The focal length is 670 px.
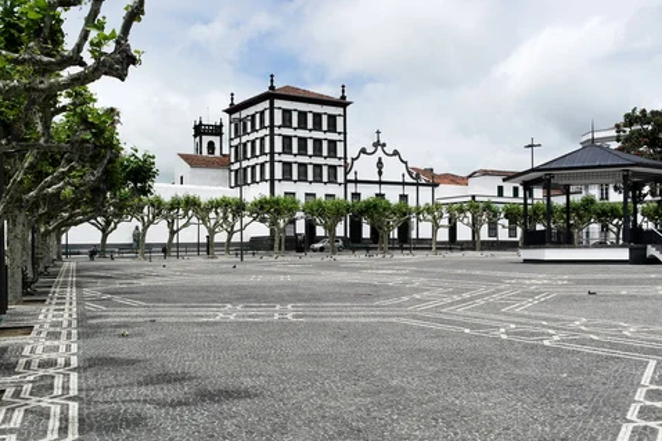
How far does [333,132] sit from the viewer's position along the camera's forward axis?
7423cm

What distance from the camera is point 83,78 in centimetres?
716

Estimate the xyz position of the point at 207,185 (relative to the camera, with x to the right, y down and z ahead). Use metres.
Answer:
(-14.30, -4.07, 77.49)

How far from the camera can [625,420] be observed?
6.12 m

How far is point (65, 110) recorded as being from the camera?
1665 cm

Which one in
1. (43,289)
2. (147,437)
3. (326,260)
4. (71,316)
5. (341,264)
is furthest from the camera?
(326,260)

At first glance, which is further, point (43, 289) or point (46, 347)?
point (43, 289)

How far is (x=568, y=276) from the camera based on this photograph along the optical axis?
1046 inches

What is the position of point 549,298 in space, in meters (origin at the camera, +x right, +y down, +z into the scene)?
(5.81, 2.09, 17.92)

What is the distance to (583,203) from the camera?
67209mm

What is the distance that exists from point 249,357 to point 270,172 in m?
60.7

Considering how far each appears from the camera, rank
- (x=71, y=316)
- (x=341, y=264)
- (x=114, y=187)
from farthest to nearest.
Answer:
1. (x=341, y=264)
2. (x=114, y=187)
3. (x=71, y=316)

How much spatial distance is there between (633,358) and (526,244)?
31.8 meters

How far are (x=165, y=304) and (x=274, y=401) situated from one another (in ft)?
35.4

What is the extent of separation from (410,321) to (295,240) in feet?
185

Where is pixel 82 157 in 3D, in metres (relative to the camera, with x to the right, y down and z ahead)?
(-6.82, -1.73, 18.42)

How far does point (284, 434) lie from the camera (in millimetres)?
5726

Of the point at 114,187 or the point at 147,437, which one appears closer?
the point at 147,437

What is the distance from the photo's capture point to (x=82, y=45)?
7488 mm

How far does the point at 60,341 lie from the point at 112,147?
11.2 m

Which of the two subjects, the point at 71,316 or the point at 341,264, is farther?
the point at 341,264

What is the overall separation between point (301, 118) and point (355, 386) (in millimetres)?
65543

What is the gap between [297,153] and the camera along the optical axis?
71.1m
